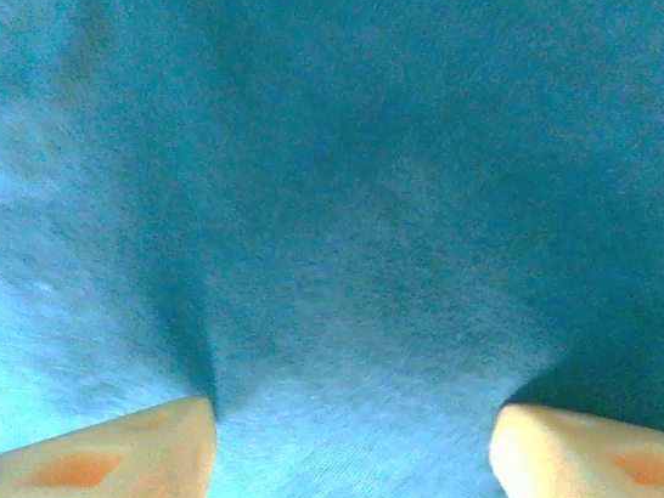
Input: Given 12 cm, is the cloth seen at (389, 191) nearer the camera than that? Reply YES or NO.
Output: YES
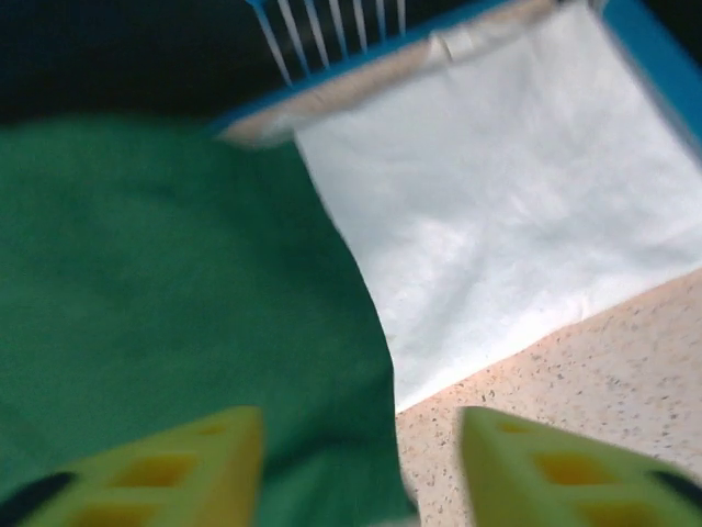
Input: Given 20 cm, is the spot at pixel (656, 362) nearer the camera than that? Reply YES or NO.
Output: NO
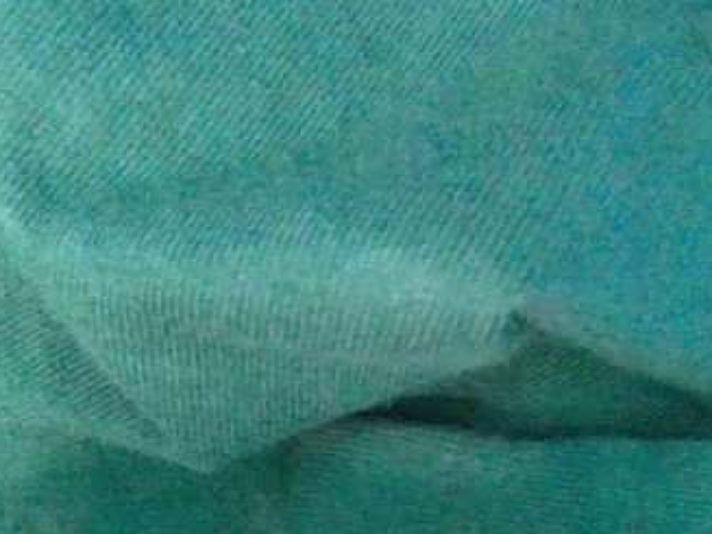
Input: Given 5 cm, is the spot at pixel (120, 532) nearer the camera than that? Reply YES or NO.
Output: NO
